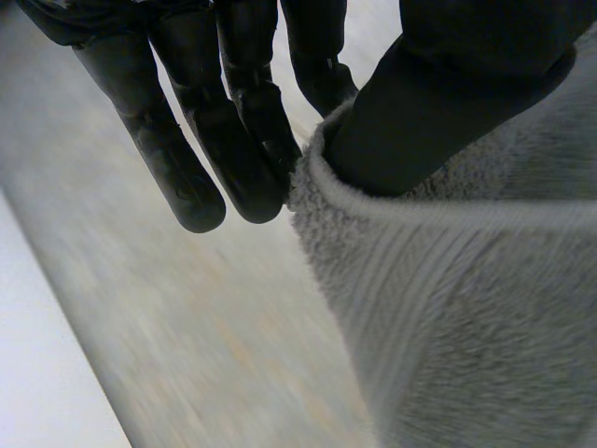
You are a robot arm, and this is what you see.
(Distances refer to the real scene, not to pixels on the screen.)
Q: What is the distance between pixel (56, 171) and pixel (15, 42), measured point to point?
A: ~0.521 m
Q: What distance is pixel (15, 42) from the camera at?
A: ~1.062 m
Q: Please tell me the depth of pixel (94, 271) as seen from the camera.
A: ~0.740 m
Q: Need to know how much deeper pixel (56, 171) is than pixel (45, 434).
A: ~0.287 m
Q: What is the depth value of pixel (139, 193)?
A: ~0.775 m
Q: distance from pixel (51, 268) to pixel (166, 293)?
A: ~0.291 m
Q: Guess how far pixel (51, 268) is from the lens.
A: ~0.769 m
